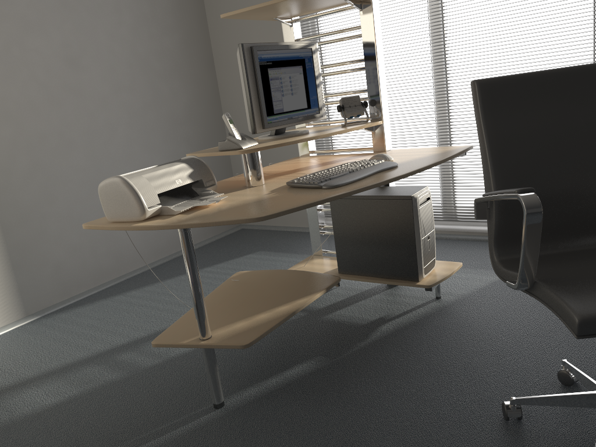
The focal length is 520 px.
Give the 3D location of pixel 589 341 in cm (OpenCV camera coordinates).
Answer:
(113, 46, 201)

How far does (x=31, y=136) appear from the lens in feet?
9.93

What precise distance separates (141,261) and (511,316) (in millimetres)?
2504

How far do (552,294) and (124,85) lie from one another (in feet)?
10.2

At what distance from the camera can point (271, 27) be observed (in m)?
3.81

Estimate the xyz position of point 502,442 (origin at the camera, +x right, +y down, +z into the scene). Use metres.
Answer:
(0.61, 0.65, 1.54)

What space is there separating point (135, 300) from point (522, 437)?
2.31m

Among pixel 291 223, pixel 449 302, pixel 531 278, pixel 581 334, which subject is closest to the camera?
pixel 581 334

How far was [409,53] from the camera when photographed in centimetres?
335

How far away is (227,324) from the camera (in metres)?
1.94

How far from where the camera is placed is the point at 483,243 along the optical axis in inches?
129

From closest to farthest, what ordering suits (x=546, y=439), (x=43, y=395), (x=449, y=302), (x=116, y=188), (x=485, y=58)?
1. (x=546, y=439)
2. (x=116, y=188)
3. (x=43, y=395)
4. (x=449, y=302)
5. (x=485, y=58)

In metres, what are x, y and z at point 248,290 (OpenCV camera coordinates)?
(-0.21, 0.29, 2.25)

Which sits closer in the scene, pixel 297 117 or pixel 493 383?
pixel 493 383

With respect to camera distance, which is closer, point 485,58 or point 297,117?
point 297,117

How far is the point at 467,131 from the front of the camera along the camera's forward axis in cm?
327

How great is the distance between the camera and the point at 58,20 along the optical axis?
10.3 feet

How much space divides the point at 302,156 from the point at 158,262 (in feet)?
5.04

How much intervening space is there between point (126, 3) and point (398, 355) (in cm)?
294

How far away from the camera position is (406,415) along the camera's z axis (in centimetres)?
172

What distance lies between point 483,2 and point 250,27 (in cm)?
171

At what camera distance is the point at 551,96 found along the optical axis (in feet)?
5.10

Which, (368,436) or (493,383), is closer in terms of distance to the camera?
(368,436)
